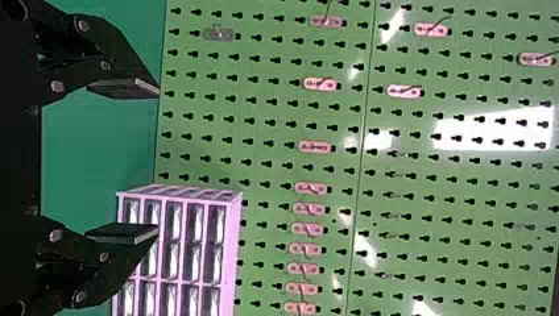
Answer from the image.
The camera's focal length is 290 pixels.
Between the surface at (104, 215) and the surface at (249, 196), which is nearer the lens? The surface at (104, 215).
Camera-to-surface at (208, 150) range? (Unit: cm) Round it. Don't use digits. Sixty-nine centimetres.
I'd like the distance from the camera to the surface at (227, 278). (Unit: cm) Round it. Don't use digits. Fifty-seven centimetres.
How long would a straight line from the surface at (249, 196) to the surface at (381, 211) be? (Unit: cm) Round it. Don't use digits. Thirty-two centimetres.
